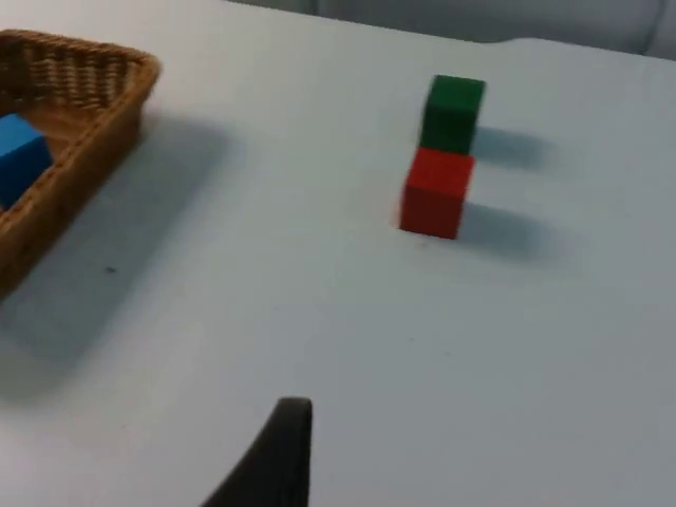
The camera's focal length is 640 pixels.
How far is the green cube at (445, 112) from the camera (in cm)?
56.5
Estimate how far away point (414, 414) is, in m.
0.425
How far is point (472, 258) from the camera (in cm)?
51.9
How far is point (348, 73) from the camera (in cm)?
69.7
